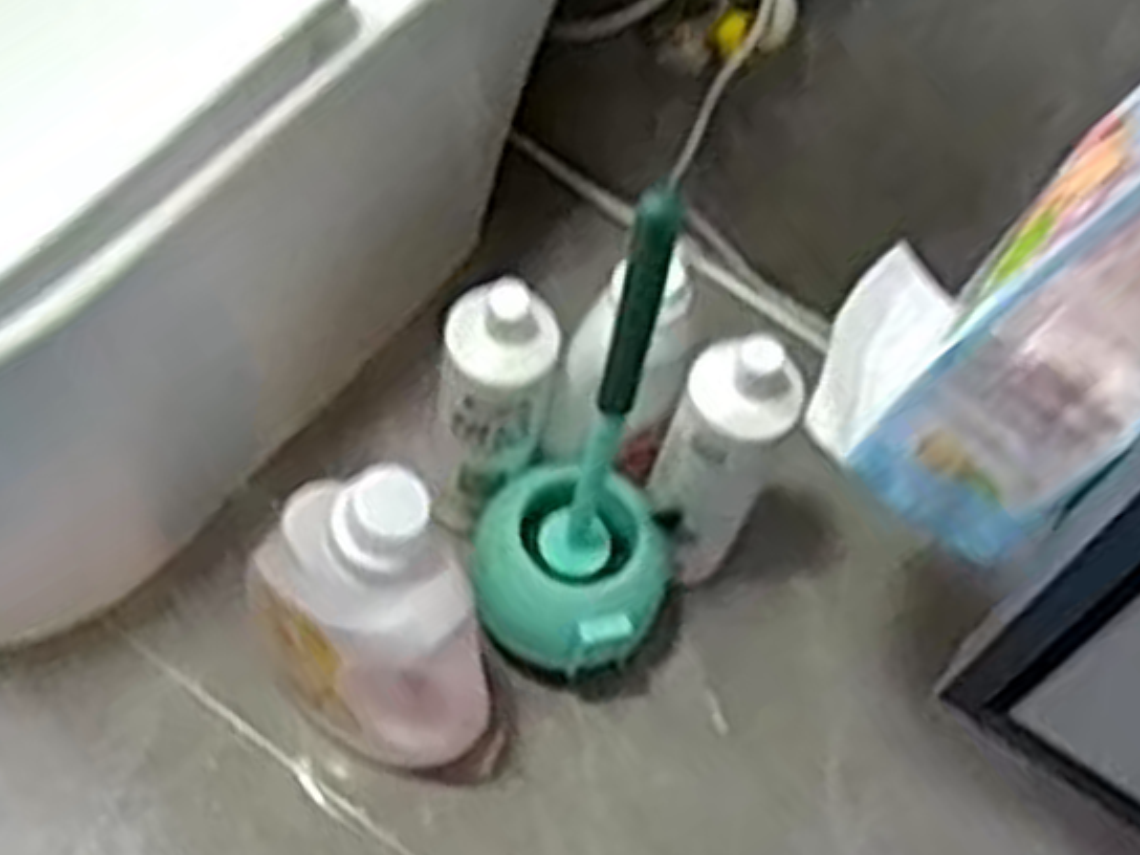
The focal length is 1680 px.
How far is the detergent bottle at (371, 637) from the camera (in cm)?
108.8
